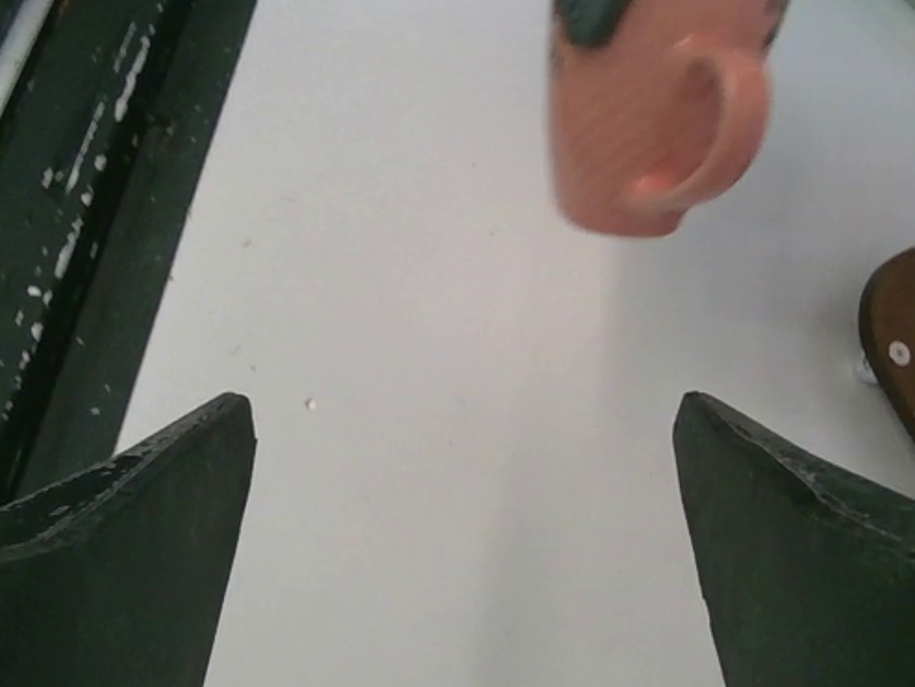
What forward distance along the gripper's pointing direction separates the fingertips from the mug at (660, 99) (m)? 0.108 metres
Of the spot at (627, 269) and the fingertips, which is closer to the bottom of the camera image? The fingertips
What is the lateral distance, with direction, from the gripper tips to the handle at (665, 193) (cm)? Right by 5.8 centimetres
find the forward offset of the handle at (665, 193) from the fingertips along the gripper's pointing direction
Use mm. 96 millimetres
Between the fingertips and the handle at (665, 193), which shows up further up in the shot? The handle at (665, 193)
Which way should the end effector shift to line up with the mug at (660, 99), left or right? Right
